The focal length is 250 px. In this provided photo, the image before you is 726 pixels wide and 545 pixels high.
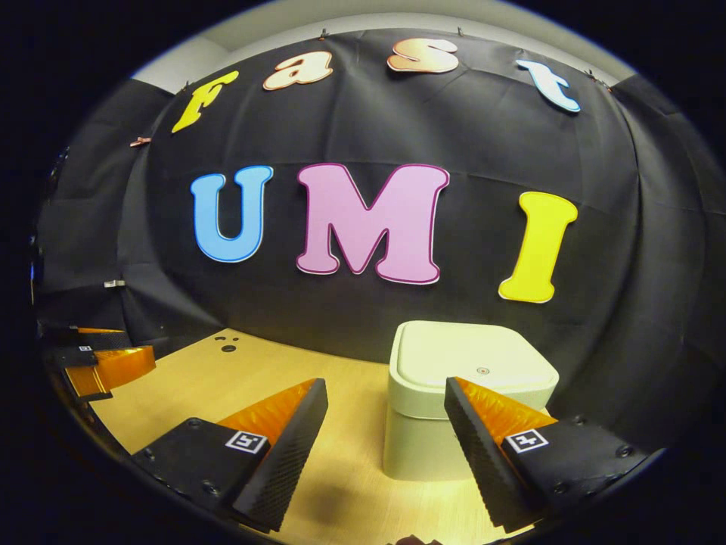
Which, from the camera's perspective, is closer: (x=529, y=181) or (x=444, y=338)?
(x=444, y=338)

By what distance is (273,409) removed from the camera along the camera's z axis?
0.323 feet

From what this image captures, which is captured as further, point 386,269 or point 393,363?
point 386,269

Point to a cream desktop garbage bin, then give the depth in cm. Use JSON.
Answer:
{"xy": [426, 375], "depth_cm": 21.6}

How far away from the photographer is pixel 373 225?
53.0 centimetres

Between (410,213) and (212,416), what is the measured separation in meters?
0.691

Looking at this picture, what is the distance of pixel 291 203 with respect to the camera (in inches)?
22.20

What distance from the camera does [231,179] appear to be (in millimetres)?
571

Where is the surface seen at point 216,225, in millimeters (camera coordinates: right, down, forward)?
(-430, -158, 606)

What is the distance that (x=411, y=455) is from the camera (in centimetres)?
21.8

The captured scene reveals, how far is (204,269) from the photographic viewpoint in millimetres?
682

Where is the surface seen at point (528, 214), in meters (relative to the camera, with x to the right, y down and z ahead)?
(0.361, -0.150, 0.431)

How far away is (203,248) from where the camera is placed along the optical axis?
0.628 metres

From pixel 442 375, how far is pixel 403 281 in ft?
1.169

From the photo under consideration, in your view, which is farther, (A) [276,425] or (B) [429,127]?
(B) [429,127]

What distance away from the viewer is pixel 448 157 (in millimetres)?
450

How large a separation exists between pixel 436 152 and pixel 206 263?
0.750 metres

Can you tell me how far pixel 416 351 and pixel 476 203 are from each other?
0.381 meters
